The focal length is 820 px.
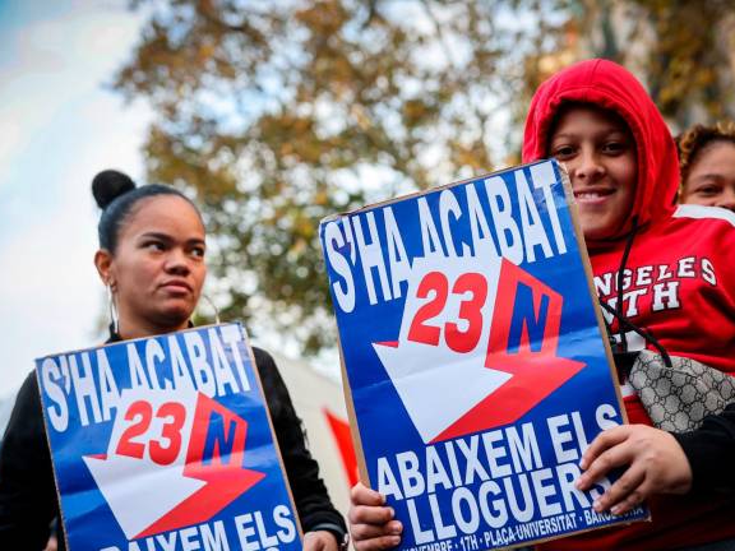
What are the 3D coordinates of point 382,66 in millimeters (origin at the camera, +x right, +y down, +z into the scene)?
(176, -2487, 9789)

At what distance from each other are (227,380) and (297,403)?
3.46 metres

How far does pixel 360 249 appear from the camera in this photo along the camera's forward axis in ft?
5.64

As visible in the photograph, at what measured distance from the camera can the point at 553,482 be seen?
150cm

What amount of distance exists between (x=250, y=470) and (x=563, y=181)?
102cm

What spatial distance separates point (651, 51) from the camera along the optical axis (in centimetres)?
1024

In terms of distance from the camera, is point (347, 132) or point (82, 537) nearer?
point (82, 537)

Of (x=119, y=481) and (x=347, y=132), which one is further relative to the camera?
(x=347, y=132)

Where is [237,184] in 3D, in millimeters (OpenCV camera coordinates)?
(-1632, -1152, 10436)

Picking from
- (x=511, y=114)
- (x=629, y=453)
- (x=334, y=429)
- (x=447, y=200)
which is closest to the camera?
(x=629, y=453)

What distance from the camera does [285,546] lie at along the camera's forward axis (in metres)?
1.95

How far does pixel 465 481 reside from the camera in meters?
1.55

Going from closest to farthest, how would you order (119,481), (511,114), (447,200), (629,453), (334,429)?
(629,453)
(447,200)
(119,481)
(334,429)
(511,114)

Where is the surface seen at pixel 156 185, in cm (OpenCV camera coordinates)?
(-70, -30, 277)

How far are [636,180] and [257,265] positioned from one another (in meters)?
9.56

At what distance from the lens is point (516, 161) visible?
9.26 meters

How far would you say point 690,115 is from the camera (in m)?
13.0

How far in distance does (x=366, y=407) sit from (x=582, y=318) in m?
0.46

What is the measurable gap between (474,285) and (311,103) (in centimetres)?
867

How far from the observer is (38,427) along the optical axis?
2.29 meters

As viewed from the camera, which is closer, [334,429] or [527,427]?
[527,427]

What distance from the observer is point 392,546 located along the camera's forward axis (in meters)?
1.56

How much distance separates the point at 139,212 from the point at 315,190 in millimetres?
7306
